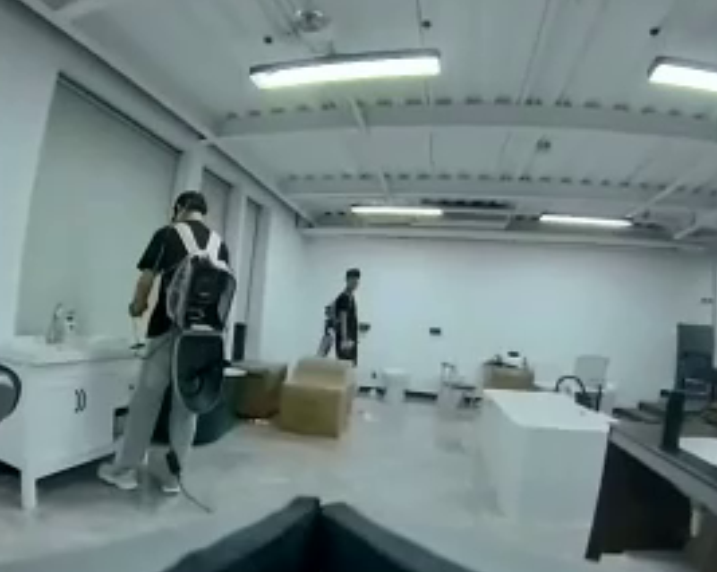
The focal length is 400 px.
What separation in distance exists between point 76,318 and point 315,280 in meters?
3.652

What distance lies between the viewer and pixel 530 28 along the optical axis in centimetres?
231.1

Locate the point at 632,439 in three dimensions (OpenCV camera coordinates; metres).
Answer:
(1.020, 0.553, 1.303)

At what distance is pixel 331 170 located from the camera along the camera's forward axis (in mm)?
5081

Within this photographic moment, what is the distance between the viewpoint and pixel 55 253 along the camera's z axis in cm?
235.2

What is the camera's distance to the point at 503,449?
2669 mm

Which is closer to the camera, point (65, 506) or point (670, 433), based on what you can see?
point (670, 433)

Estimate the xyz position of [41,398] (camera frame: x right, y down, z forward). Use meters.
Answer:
(-1.630, 0.585, 1.674)

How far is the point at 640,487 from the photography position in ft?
4.580

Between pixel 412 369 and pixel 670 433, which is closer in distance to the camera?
pixel 670 433

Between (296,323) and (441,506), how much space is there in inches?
150.31

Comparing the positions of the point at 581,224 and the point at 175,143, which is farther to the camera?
the point at 581,224

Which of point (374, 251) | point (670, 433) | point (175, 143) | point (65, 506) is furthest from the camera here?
point (374, 251)

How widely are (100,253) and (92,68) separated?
1.440 meters

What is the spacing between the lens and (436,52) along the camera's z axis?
2.230 meters

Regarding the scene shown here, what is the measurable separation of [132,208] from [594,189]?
17.059ft

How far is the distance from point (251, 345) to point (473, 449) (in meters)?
3.042

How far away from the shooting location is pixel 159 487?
2.158m

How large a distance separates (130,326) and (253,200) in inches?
100.78

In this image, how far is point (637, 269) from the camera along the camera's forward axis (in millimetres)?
5126

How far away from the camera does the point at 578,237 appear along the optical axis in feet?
17.161

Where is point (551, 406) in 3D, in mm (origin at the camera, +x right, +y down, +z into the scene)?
(1529, 935, 2973)

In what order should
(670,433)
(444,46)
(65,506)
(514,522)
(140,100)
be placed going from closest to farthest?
(670,433) < (65,506) < (514,522) < (444,46) < (140,100)
